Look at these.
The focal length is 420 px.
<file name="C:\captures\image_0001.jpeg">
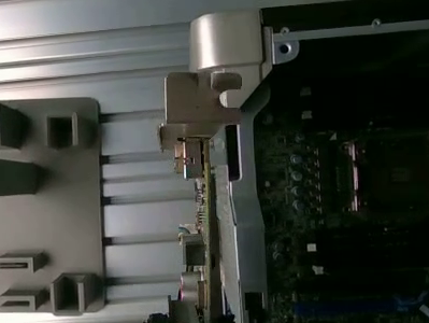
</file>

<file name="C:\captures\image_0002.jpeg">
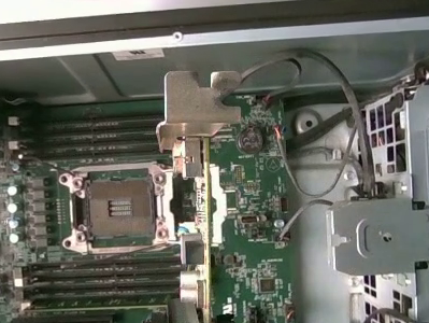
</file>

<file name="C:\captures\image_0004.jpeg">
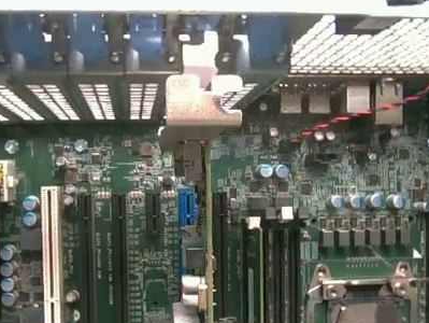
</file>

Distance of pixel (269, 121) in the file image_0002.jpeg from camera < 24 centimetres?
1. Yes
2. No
2.
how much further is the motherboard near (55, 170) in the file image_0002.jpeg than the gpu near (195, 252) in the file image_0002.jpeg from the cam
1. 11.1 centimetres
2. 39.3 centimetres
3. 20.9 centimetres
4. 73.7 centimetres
3.
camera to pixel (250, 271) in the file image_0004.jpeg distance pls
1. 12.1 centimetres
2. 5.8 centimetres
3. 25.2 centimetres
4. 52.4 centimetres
3.
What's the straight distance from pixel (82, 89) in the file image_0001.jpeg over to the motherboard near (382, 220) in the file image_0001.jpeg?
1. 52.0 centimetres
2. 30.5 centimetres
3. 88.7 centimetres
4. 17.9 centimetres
2.
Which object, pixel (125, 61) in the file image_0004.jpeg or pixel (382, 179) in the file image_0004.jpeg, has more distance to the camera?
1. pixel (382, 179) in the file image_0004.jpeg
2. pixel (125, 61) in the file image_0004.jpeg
1.
